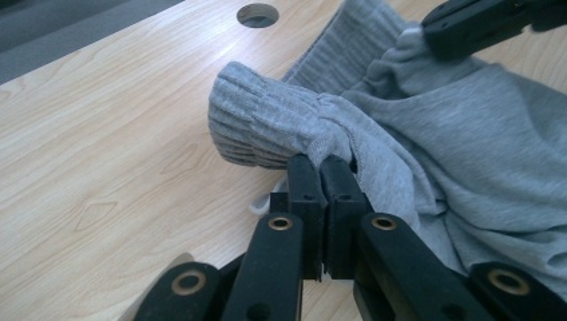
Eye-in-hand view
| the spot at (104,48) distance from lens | 30.4 cm |
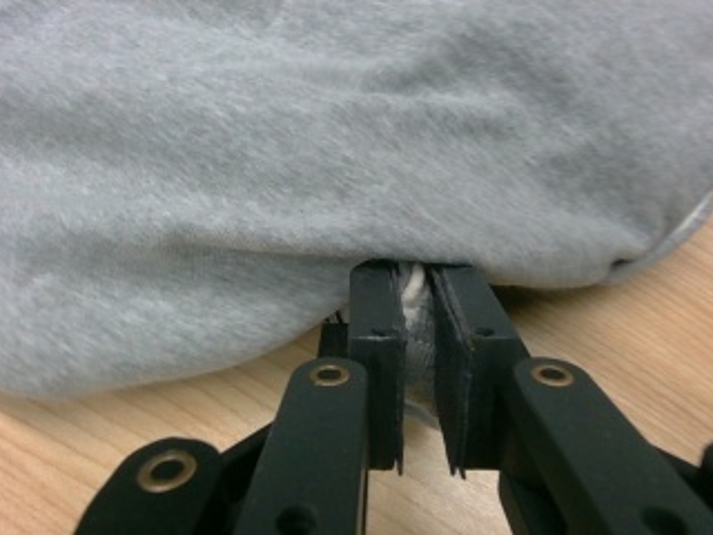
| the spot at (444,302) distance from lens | 8.8 cm |
